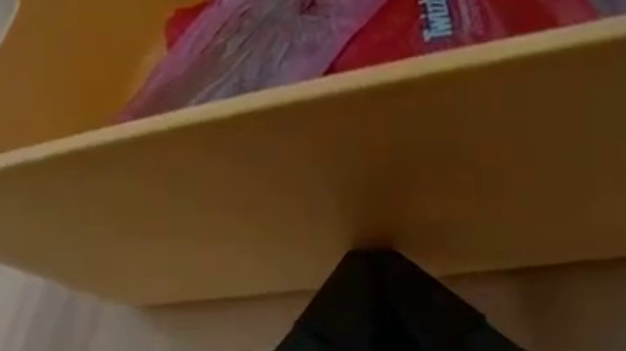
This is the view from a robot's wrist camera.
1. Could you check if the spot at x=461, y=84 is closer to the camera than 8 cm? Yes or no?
Yes
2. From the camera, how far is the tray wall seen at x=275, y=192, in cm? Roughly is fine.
~8 cm
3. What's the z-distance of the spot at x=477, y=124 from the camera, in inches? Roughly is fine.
~3 in
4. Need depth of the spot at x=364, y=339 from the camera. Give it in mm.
~70 mm
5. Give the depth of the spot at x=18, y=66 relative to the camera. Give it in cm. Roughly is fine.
~16 cm
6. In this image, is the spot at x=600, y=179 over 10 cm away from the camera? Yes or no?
No
